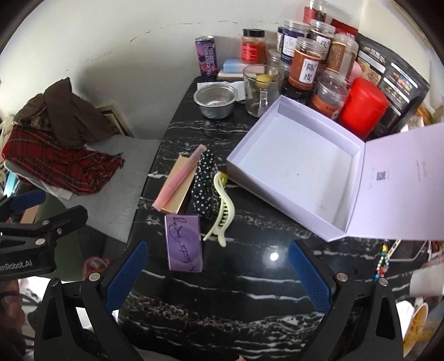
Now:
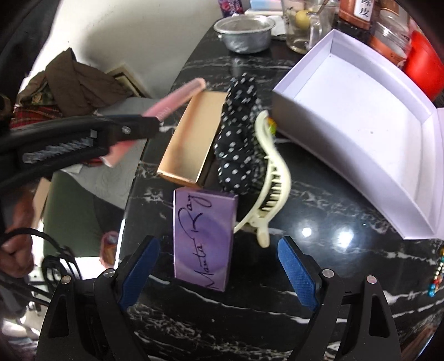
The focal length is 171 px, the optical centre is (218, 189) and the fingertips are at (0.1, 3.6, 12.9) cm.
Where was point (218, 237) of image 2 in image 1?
[192, 238]
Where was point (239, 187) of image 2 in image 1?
[205, 213]
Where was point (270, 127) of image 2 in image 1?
[223, 180]
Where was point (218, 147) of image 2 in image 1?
[193, 192]
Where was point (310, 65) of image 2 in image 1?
[257, 131]
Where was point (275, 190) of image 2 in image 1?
[225, 214]
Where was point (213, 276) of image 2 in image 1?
[193, 262]
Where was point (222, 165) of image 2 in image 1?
[195, 202]
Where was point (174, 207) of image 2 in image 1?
[166, 225]
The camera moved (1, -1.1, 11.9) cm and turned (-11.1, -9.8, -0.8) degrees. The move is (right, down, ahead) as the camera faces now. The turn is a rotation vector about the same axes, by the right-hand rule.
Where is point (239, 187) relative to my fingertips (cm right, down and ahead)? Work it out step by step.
Match in image 1: (205, 213)
Lens distortion: small
Corrected for the turn = (205, 213) rotated by (11.1, 9.8, 0.8) degrees = (234, 180)
Shift in y = 180 - 187 = -7 px, too small to triangulate
Estimated depth ≈ 13.3 cm
Right of the camera = (x - centre x) · depth / focal length = (239 - 218) · 13.3 / 171 = 1.6 cm
Down from the camera = (y - centre y) · depth / focal length = (187 - 189) · 13.3 / 171 = -0.2 cm
From the fingertips = (right, down, depth) - fingertips = (1.6, -0.2, 13.3) - (0.1, 3.6, 12.9) = (1.5, -3.8, 0.4) cm
Between the fingers? no
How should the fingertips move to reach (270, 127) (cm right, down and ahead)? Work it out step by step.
Match in image 1: (223, 180)
Lens distortion: too large to triangulate
Estimated depth ≈ 14.9 cm
Right of the camera ≈ 4.9 cm
Down from the camera ≈ -5.9 cm
From the fingertips = (right, down, depth) - fingertips = (4.9, -5.9, 14.9) - (0.1, 3.6, 12.9) = (4.8, -9.5, 2.0) cm
Between the fingers? no
